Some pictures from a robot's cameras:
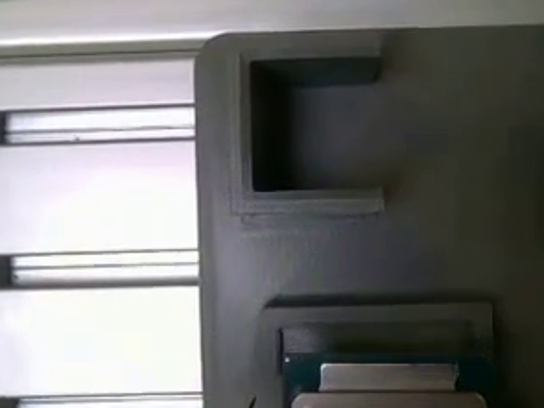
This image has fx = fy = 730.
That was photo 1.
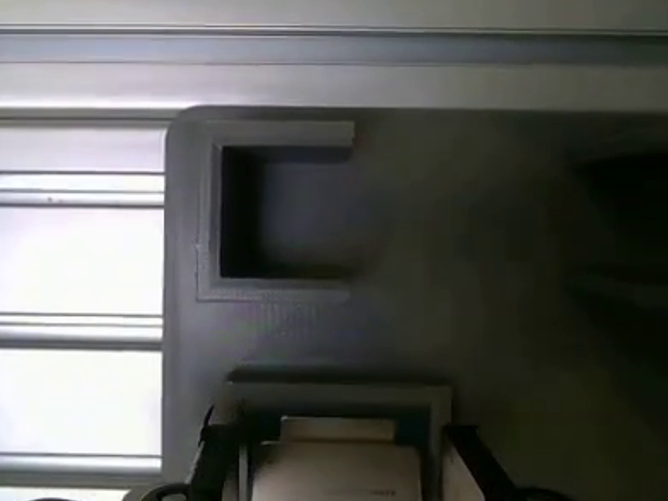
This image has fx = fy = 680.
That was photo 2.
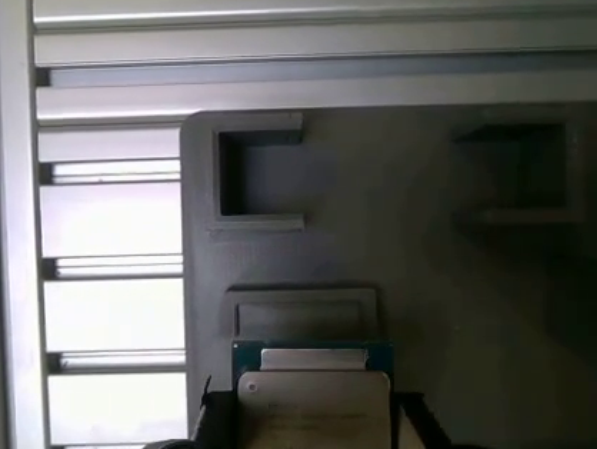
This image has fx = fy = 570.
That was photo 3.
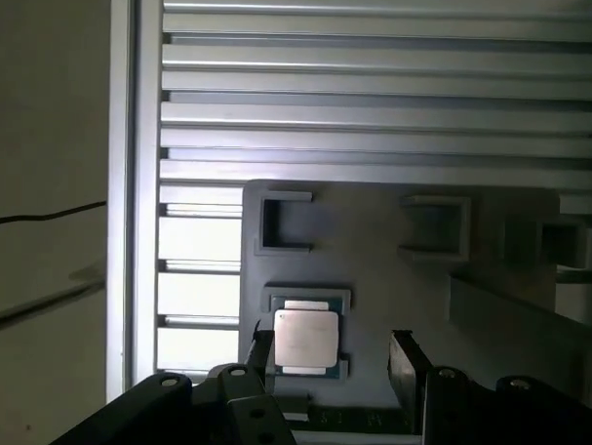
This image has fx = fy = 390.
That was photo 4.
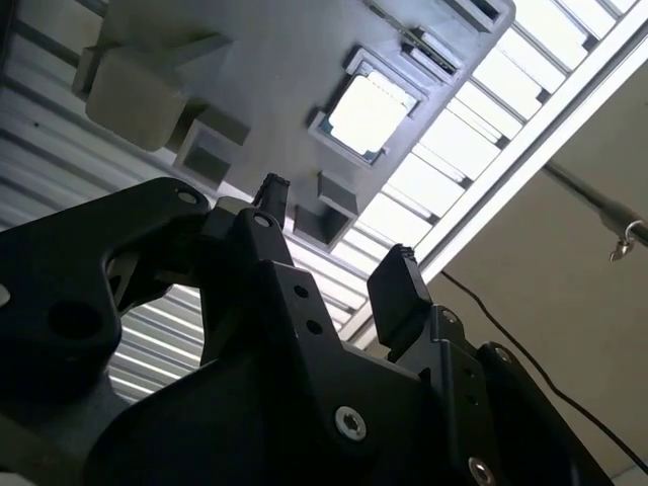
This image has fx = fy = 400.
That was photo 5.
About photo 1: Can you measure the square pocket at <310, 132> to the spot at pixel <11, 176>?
The distance separating the square pocket at <310, 132> and the spot at pixel <11, 176> is roughly 8.4 cm.
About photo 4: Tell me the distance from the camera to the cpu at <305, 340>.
The range from the camera to the cpu at <305, 340> is 24.9 cm.
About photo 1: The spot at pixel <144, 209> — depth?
The camera depth at the spot at pixel <144, 209> is 20.3 cm.
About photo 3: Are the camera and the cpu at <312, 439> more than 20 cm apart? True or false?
false
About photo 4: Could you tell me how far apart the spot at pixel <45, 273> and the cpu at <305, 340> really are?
Straight-line distance, the spot at pixel <45, 273> to the cpu at <305, 340>: 112.6 cm.
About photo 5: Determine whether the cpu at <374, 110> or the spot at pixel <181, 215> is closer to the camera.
The nearer to the camera, of the cpu at <374, 110> and the spot at pixel <181, 215>, is the spot at pixel <181, 215>.
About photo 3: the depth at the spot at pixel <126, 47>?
The depth of the spot at pixel <126, 47> is 22.9 cm.
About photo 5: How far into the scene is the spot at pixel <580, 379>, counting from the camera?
From the lens, the spot at pixel <580, 379> is about 160.2 cm away.
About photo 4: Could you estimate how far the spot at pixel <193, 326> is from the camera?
The distance from the camera to the spot at pixel <193, 326> is 27.6 cm.
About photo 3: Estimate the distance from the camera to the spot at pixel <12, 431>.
Measured from the camera, the spot at pixel <12, 431> is 23.0 cm away.
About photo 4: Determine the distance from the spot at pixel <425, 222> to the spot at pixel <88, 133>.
The spot at pixel <88, 133> lies at a distance from the spot at pixel <425, 222> of about 110.1 cm.
